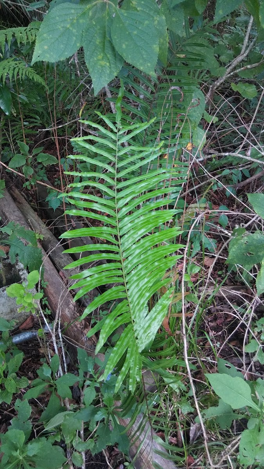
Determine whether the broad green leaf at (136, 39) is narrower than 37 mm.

No.

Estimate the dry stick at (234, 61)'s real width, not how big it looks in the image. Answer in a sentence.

The dry stick at (234, 61) is approximately 19 mm in width.

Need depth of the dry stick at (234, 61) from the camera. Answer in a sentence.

The z-distance from the camera to the dry stick at (234, 61) is 1017 mm.

